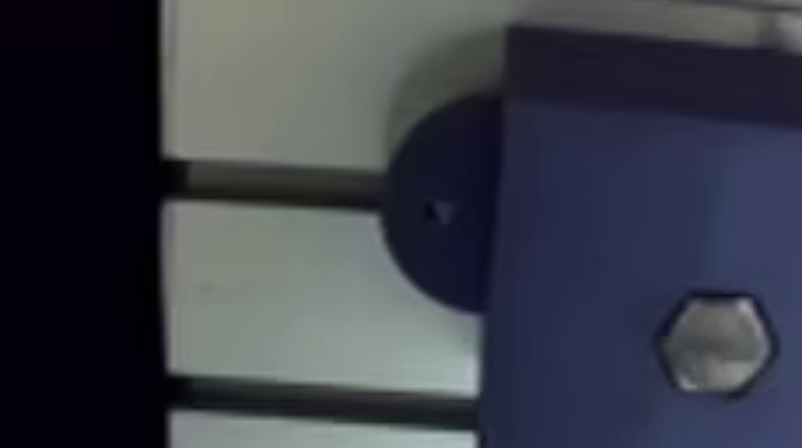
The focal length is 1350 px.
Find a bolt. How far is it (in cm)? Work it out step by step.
Location: (716, 344)
Edge pixels: (660, 344), (772, 344)
Size in the image = 772 - 660 = 112 px
True size ≈ 1.8 cm
Distance from the camera = focal length × true size / size in the image = 1350 × 1.8 / 112 = 21.7 cm
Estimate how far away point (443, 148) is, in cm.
26.6
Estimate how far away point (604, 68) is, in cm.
23.0
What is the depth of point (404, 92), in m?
0.269
